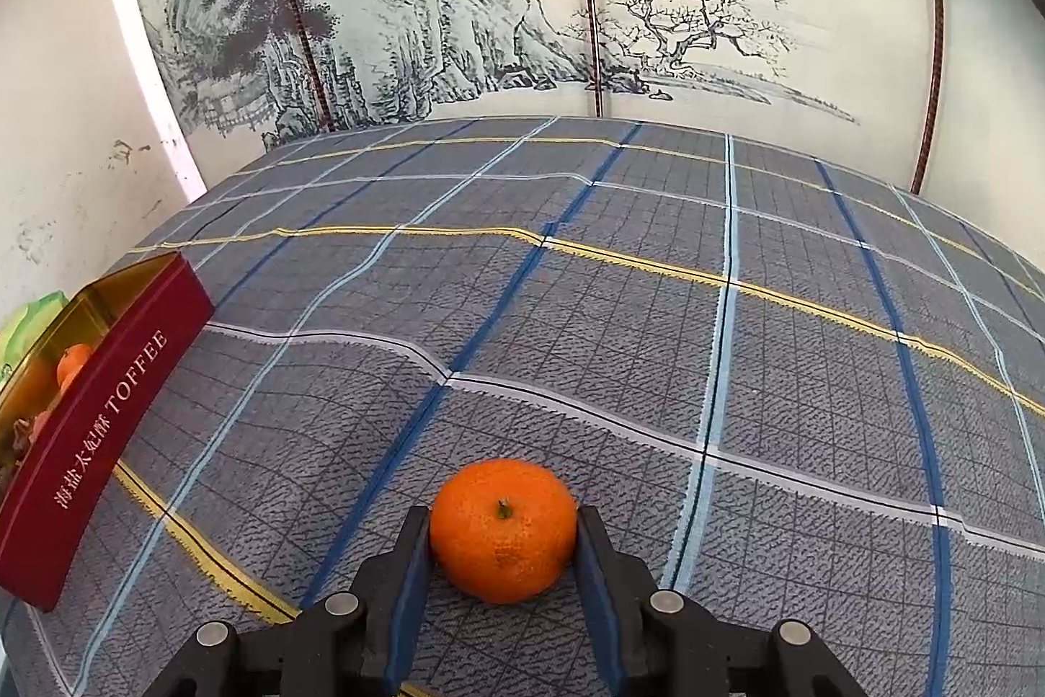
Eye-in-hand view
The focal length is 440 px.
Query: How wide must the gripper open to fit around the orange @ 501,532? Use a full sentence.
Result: Width-wise, the orange @ 501,532 comes in at 36 mm.
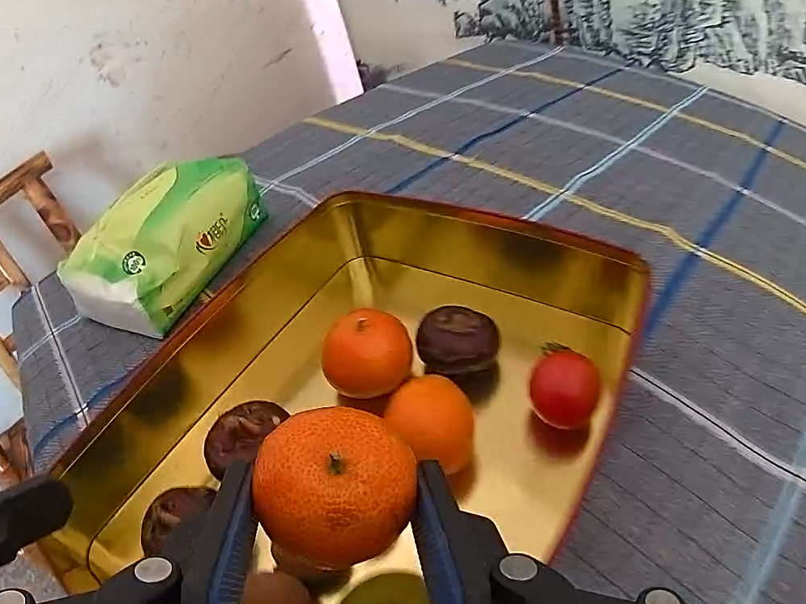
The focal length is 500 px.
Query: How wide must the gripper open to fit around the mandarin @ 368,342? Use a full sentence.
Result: Width-wise, the mandarin @ 368,342 comes in at 39 mm.
